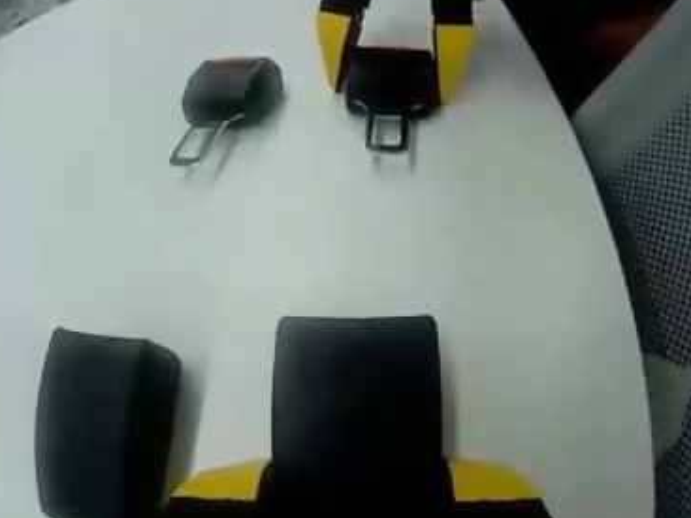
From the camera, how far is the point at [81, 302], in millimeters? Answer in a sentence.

The distance between the lens and the point at [81, 302] is 162 millimeters.

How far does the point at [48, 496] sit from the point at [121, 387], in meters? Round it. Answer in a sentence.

distance from the point at [121, 387] to the point at [48, 496] is roughly 0.06 meters

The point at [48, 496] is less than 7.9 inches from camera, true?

yes

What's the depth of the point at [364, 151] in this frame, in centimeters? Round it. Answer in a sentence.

The point at [364, 151] sits 20 centimeters from the camera.

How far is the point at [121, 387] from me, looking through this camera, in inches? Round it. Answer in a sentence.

Measured from the camera, the point at [121, 387] is 4 inches away.

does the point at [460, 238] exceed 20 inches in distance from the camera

no

